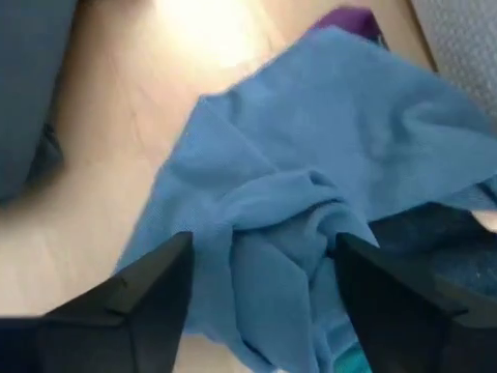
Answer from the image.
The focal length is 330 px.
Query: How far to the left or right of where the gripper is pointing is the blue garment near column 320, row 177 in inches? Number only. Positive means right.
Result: +0.8
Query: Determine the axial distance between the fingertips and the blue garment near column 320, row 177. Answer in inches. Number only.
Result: 0.7
